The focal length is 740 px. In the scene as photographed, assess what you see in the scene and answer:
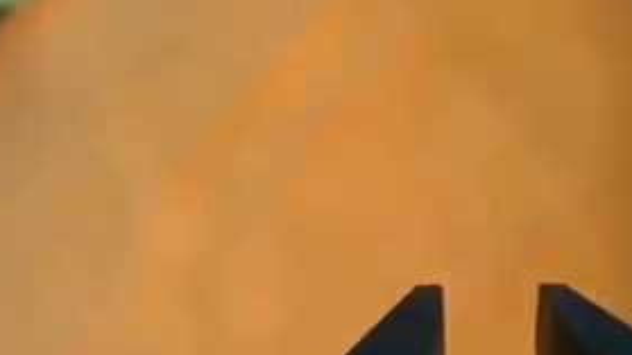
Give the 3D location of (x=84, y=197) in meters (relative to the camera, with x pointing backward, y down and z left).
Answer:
(-0.290, 0.008, 0.085)

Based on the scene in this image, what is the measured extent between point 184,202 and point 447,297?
109mm

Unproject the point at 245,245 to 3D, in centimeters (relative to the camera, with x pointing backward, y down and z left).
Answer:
(-22.4, 2.0, 2.0)

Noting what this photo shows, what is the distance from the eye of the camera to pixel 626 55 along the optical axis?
0.17 meters

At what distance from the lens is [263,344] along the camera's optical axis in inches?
8.06

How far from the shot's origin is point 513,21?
0.19 metres

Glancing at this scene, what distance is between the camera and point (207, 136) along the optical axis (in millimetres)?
257

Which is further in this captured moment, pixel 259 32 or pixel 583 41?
pixel 259 32

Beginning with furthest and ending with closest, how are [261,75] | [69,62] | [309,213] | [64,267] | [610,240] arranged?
[69,62] → [64,267] → [261,75] → [309,213] → [610,240]

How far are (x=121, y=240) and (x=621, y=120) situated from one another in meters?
0.17

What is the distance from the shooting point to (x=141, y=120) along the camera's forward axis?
0.939 feet

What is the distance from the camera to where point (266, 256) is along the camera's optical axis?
0.713ft

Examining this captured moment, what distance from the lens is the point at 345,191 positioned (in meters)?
0.21

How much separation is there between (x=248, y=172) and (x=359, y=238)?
53 millimetres

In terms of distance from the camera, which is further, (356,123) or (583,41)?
(356,123)

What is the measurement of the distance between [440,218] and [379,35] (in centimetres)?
6.8

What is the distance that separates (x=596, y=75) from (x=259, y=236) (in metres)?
0.11

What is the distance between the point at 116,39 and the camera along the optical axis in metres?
0.32

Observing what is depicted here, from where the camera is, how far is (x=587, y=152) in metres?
0.17

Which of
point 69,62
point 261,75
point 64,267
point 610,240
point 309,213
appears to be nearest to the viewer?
point 610,240

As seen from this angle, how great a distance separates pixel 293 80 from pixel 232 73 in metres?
0.03

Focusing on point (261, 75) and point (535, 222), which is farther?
point (261, 75)

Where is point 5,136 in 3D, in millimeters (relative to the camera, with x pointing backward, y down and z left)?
(-350, -18, 136)
